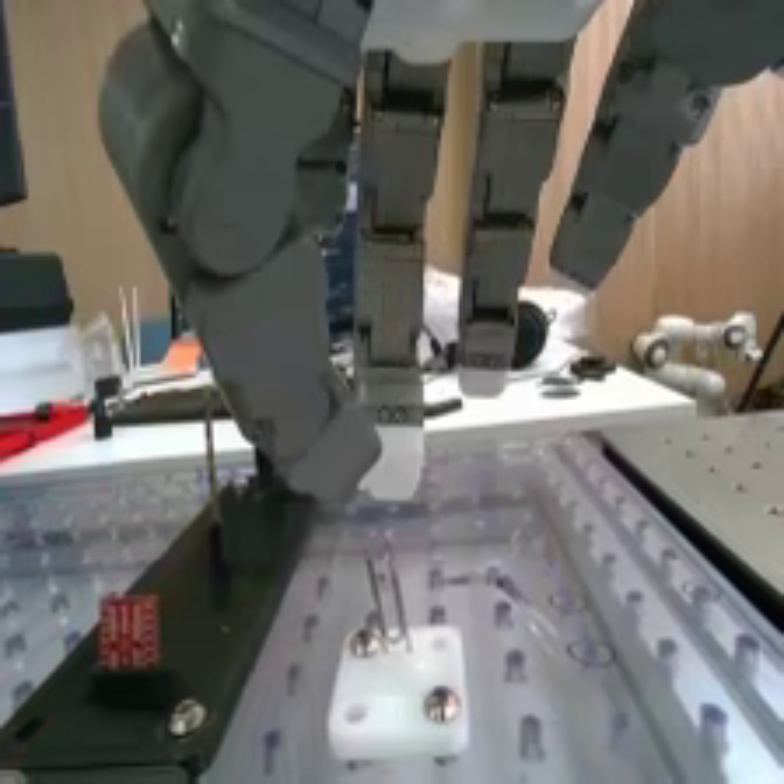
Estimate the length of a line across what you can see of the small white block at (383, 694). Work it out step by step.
Actual size ~ 3.9 cm
Opposite edges: (335, 696), (465, 691)
Apparent size = sqrt((465 - 335)**2 + (696 - 691)**2) = 130 px
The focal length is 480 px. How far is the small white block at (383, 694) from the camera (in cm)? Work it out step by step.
Depth = focal length * actual size / apparent size = 480 * 3.9 / 130 = 14.4 cm
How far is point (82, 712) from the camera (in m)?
0.148
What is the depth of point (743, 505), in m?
0.237
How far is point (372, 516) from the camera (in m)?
0.269
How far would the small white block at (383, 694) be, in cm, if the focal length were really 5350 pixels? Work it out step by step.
Depth = focal length * actual size / apparent size = 5350 * 3.9 / 130 = 160.5 cm
